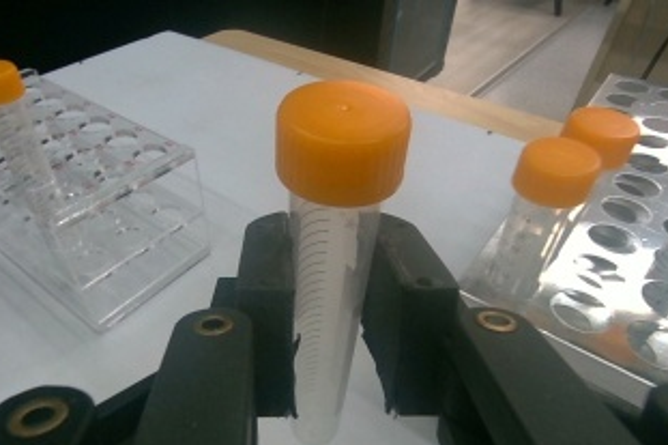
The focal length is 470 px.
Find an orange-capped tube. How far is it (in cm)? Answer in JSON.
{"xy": [557, 166], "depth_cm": 12.6}
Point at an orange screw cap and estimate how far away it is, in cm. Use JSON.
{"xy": [342, 121], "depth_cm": 6.7}
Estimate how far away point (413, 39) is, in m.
1.668
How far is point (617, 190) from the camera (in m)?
0.208
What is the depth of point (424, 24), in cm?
168.7
